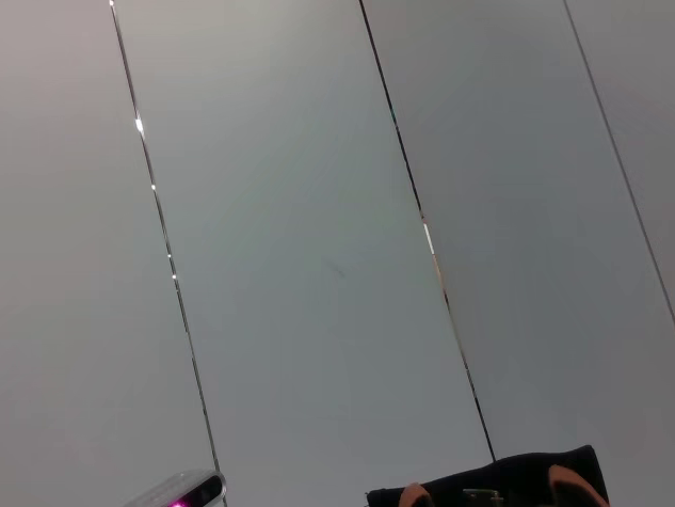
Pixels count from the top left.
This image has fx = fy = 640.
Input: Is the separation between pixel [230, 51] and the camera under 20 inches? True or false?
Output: False
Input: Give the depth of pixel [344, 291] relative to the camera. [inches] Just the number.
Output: 37.9
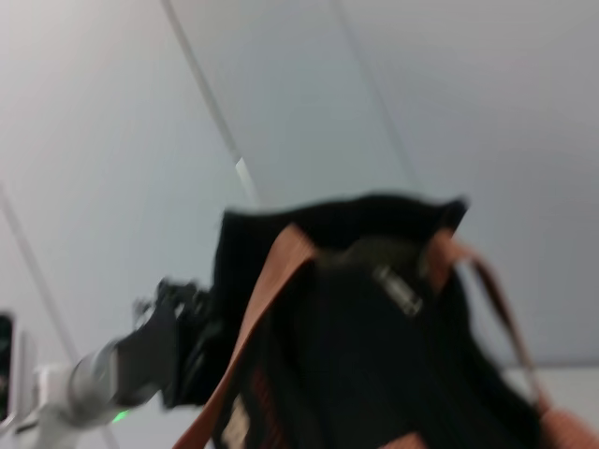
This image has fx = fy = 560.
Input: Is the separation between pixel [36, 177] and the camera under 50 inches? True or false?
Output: True
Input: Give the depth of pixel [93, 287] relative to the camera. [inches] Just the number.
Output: 36.8
